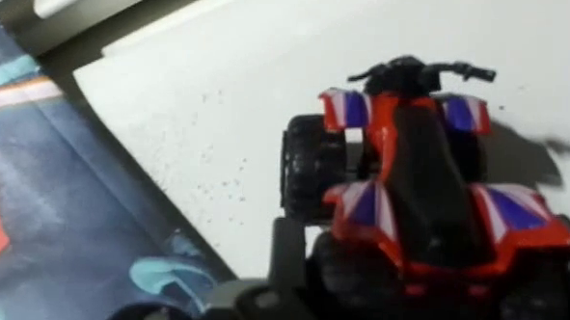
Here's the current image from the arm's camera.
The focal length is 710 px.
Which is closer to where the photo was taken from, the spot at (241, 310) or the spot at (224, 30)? the spot at (241, 310)
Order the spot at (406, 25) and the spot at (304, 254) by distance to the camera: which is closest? the spot at (304, 254)
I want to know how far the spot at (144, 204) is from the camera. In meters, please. 0.212 meters
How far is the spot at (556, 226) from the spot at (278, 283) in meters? 0.061 meters
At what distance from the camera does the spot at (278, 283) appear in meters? 0.127 meters
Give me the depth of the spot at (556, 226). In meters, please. 0.146 meters
